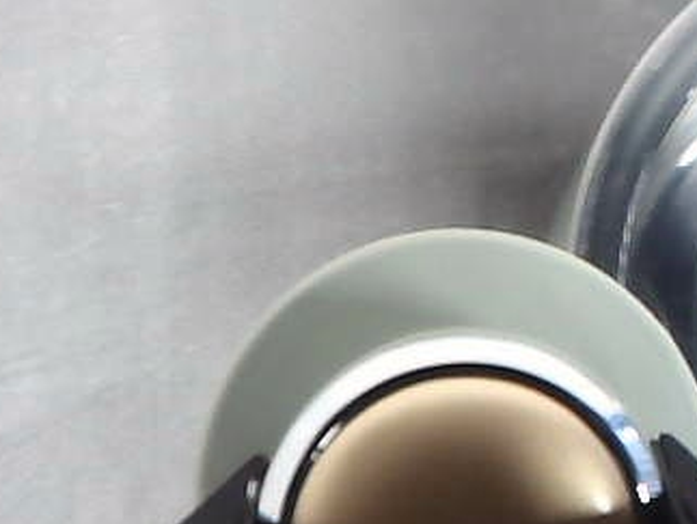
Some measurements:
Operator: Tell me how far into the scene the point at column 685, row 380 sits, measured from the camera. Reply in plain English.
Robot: In this image, the depth of the point at column 685, row 380 is roughly 0.123 metres.
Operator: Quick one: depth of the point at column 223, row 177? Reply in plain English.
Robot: In camera coordinates, the point at column 223, row 177 has a depth of 0.442 metres.
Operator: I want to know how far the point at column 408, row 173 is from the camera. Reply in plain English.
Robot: The depth at the point at column 408, row 173 is 0.426 metres.
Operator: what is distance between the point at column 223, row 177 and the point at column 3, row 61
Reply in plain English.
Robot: Straight-line distance, the point at column 223, row 177 to the point at column 3, row 61: 0.118 metres.
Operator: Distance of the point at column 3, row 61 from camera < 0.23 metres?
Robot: Nope.
